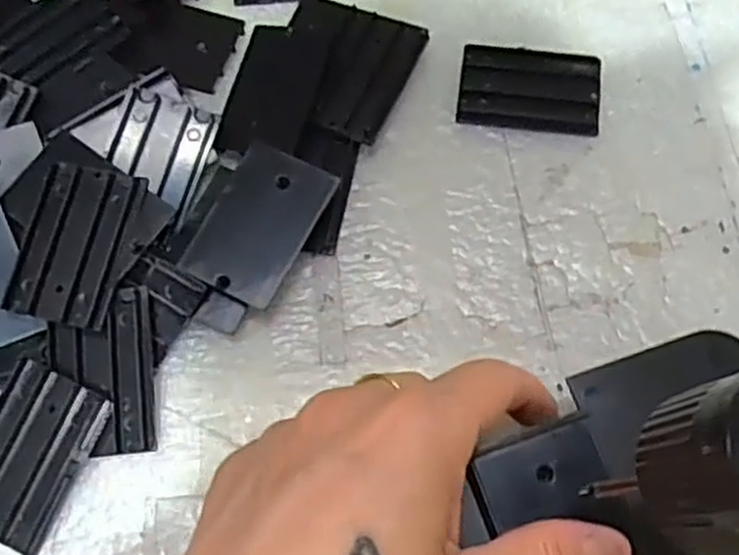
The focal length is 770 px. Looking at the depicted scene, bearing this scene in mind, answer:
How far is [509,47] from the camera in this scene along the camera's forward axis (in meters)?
0.313

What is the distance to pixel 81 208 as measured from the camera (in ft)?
0.850

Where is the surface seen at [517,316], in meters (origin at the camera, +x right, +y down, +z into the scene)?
(0.052, 0.014, 0.271)

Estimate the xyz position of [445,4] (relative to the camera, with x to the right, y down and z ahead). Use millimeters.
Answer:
(32, -114, 321)

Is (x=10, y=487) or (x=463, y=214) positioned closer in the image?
(x=10, y=487)

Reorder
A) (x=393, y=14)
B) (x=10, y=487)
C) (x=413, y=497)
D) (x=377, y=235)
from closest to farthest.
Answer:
(x=413, y=497)
(x=10, y=487)
(x=377, y=235)
(x=393, y=14)

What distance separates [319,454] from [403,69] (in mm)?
176

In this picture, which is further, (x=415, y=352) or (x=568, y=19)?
(x=568, y=19)

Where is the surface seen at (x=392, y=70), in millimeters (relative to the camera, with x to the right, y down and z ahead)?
(9, -82, 302)

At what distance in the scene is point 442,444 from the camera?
0.183m

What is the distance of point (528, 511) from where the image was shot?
0.218 meters

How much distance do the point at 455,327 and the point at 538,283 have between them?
3.5 cm

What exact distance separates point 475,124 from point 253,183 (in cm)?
9.1

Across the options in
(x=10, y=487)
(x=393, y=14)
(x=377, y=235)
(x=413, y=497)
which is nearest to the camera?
(x=413, y=497)

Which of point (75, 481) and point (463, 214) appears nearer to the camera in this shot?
point (75, 481)

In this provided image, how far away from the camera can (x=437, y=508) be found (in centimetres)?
17.6

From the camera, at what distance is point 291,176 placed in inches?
10.79

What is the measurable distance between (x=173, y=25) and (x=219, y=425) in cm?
16.3

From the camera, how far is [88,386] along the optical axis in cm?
25.1

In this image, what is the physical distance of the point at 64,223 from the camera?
0.846 ft

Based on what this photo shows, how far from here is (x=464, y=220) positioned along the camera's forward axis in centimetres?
28.4

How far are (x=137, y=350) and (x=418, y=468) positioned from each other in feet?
0.397

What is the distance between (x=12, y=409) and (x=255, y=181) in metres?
0.110
